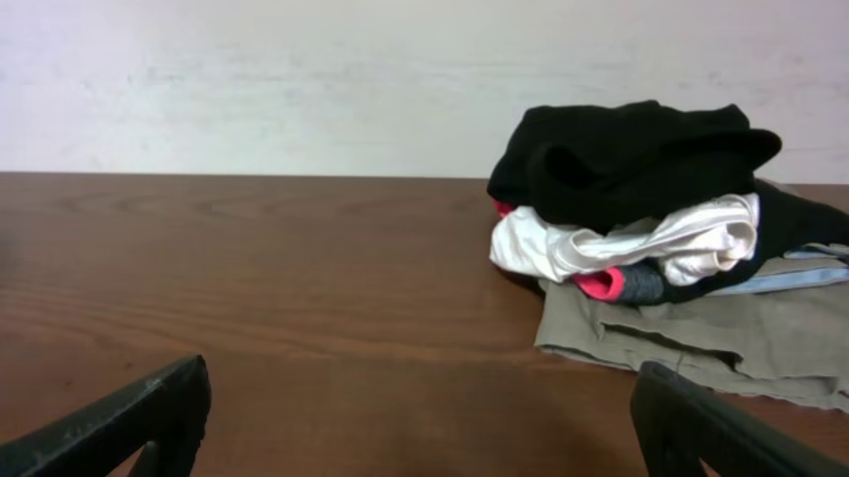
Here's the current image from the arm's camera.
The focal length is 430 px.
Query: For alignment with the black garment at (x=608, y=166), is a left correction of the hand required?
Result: no
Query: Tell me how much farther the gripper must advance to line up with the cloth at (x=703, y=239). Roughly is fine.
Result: roughly 19cm
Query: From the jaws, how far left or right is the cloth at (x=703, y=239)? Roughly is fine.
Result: right: 19cm
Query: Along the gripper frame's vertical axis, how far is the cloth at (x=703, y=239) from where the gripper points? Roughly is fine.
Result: down: 5cm
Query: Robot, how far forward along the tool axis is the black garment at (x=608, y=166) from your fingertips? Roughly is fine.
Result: roughly 23cm
